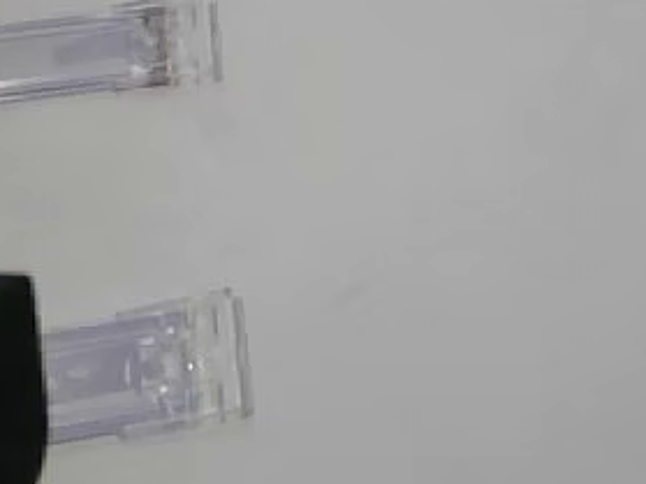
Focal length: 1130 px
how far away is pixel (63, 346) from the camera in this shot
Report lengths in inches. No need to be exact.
About 14 inches.

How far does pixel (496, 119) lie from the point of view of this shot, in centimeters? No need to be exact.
About 38 centimeters.

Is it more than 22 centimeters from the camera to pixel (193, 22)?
Yes.

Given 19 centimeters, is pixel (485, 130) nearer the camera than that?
No.

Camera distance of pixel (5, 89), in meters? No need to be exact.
About 0.40 meters.

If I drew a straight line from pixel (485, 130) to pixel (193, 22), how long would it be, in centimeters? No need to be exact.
About 12 centimeters.

